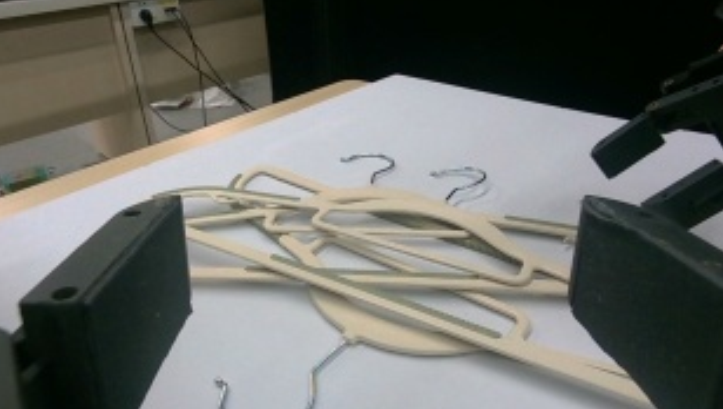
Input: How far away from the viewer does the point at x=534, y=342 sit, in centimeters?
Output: The camera is 29.0 centimeters from the point at x=534, y=342.
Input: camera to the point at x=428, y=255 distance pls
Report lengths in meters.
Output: About 0.355 meters from the camera.
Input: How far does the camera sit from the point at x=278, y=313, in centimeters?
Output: Its depth is about 31.1 centimeters.
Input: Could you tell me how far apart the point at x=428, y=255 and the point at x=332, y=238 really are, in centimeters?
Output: It's about 7.2 centimeters.
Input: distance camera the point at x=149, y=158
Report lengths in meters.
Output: Approximately 0.550 meters.
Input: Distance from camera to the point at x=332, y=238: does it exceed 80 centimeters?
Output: no
